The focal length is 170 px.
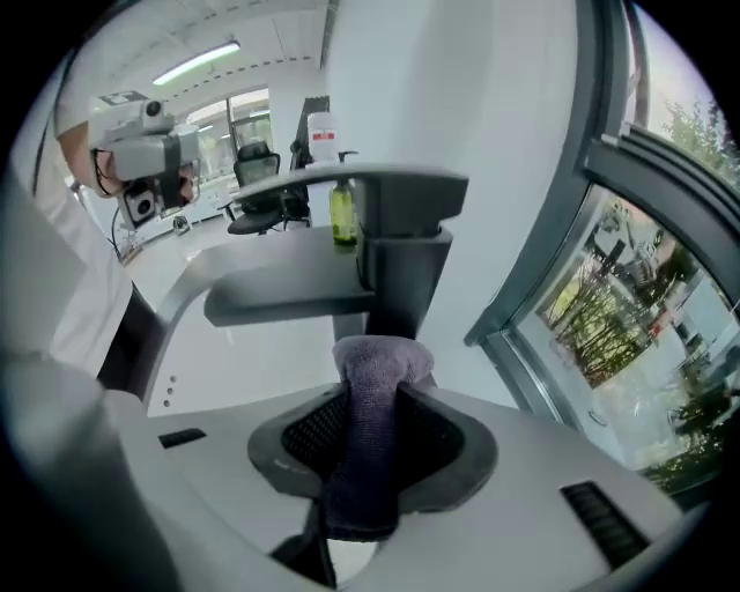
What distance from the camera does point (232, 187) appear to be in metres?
2.499

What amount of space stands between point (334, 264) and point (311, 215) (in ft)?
5.952

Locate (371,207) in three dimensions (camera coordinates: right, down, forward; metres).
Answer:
(-0.001, -0.038, 0.068)

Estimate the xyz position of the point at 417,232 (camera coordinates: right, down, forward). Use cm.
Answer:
(2.0, -2.9, 7.4)

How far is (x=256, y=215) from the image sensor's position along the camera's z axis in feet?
4.834

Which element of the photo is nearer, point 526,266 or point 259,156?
point 526,266

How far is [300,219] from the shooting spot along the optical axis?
2.185 m

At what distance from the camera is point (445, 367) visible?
515 mm

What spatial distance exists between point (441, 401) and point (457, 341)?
1.825ft

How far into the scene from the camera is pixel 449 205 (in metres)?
0.067

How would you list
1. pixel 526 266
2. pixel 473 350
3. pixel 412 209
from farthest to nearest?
pixel 473 350
pixel 526 266
pixel 412 209

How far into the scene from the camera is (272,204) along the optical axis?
5.006ft

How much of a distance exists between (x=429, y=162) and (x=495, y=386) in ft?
2.089

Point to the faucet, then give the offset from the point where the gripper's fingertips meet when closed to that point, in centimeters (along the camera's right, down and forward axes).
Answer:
(400, 237), offset (1.9, -8.0, -3.2)

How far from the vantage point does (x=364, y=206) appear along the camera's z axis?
0.077m

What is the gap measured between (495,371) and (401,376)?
1.932 ft

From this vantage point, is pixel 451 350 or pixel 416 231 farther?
pixel 451 350

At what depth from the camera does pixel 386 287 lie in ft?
0.300
